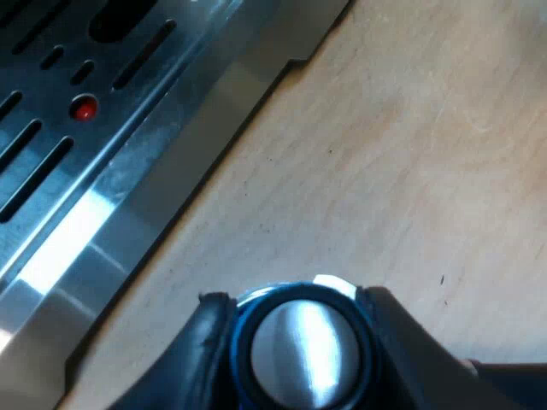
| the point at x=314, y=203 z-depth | 22.6 cm. |
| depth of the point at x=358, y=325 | 9.2 cm. |
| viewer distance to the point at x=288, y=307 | 9.2 cm. |
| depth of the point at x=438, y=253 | 21.3 cm. |
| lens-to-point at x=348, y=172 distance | 23.0 cm. |
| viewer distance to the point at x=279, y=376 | 8.8 cm. |
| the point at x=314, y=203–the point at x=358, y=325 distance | 13.6 cm. |
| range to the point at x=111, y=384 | 20.1 cm. |
